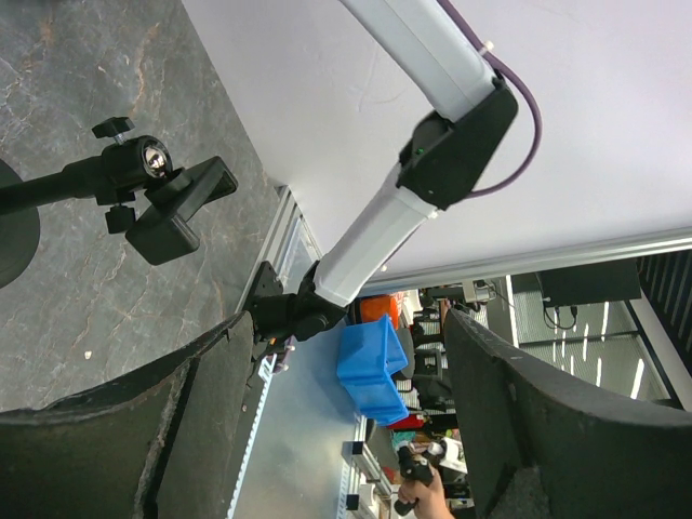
Q1. How far does point (576,480) sit from point (342,404), in millimeters? Roughly is fine.
A1. Straight-line distance, point (342,404) to point (576,480): 907 millimetres.

Q2. If I'm looking through this camera, how far away is point (374,292), in millimeters? Roughly is fine.
A2. In camera coordinates, point (374,292) has a depth of 995 millimetres.

Q3. Would you say point (509,220) is behind point (83,256), depth-wise, from the camera's view?
A3. Yes

Q4. From this vantage point, how far off is point (54,256), in millimeters? Roughly is fine.
A4. The distance between the camera and point (54,256) comes out to 349 millimetres.

Q5. Please tell me the depth of point (222,193) as seen from the camera. Give it in millimeters. Roughly is fine.
A5. The depth of point (222,193) is 273 millimetres.

Q6. Can you tell how far point (342,404) is from the camera, in millimeters? Roughly is fine.
A6. The range from the camera to point (342,404) is 920 millimetres.

Q7. Where along the depth axis is point (576,480), counting from the camera, in millimeters? Roughly is fine.
A7. The distance between the camera and point (576,480) comes out to 59 millimetres.

